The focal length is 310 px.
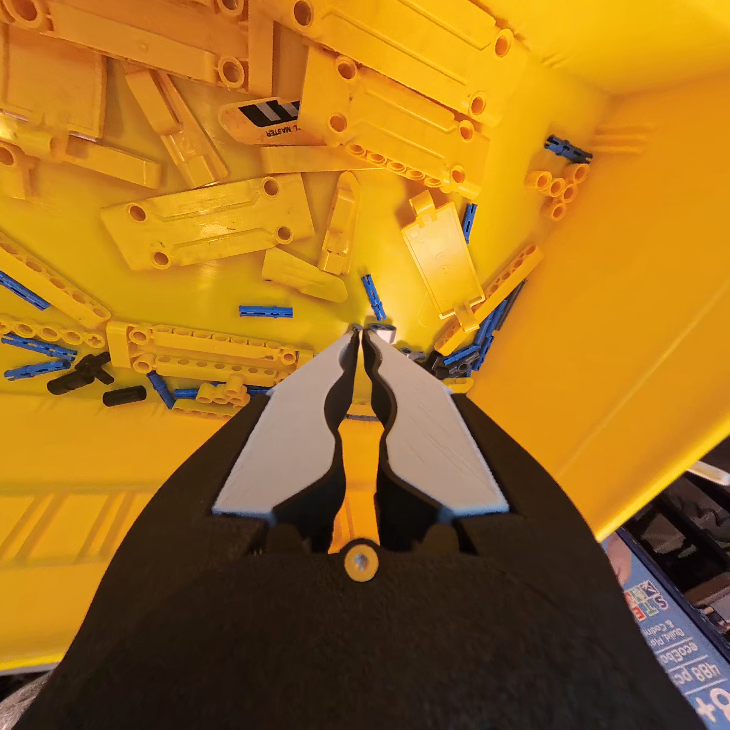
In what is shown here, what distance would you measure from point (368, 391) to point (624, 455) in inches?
4.78

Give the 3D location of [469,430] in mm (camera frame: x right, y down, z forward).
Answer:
(28, 18, 83)

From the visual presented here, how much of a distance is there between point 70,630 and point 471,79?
0.22 meters

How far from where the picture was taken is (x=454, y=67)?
4.05 inches

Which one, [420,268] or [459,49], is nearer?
[459,49]

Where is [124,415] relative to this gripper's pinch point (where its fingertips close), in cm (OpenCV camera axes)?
(-12.1, 4.0, 0.1)

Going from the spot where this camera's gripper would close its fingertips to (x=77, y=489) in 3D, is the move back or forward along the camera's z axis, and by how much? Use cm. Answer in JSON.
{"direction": "back", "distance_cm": 2.8}

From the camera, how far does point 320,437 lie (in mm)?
80

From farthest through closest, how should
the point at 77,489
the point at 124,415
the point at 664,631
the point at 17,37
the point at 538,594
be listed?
the point at 664,631 → the point at 124,415 → the point at 77,489 → the point at 17,37 → the point at 538,594

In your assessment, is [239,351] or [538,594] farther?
[239,351]

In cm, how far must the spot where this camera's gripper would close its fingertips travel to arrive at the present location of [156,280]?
9.3

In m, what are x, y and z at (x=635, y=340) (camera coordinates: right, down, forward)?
(0.103, -0.009, 0.117)

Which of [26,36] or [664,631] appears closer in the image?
[26,36]

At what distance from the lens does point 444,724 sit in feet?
0.12

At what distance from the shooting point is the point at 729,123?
0.10 meters

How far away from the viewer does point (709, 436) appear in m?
0.10

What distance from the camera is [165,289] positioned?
0.432 ft

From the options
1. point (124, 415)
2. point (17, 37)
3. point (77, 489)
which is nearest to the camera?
point (17, 37)

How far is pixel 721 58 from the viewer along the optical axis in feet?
0.30

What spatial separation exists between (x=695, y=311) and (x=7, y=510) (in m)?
0.25

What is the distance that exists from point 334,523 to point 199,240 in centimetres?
13.3

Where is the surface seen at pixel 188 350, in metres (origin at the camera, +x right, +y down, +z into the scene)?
(-0.085, -0.007, 0.148)

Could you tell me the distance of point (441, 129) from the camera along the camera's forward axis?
0.367ft

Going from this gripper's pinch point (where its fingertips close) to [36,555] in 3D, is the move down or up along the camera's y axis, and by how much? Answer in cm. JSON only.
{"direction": "down", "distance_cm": 8.0}

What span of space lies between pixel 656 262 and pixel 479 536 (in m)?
0.12

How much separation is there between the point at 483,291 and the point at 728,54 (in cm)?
10.0

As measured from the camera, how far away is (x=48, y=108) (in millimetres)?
91
